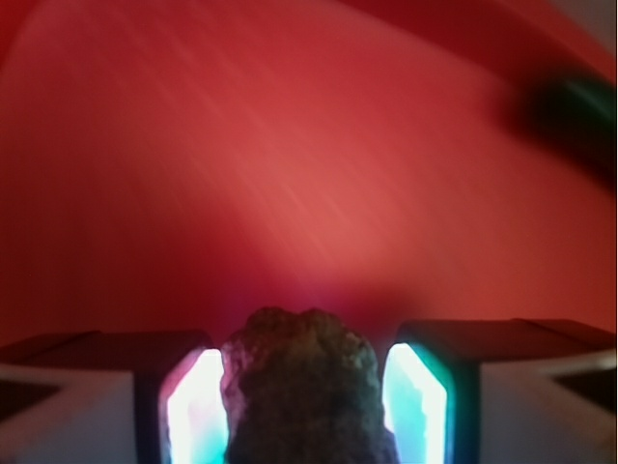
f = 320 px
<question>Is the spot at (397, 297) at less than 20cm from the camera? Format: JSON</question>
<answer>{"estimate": true}</answer>
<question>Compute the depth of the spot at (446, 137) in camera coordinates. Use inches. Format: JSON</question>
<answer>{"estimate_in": 3.8}</answer>
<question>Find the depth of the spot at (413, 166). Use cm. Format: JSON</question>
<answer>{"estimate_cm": 9.5}</answer>
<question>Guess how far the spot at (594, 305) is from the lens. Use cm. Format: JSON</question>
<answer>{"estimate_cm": 10.6}</answer>
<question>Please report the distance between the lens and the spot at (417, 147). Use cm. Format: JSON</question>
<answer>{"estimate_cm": 9.5}</answer>
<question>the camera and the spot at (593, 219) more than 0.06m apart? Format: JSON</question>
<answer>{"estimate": true}</answer>
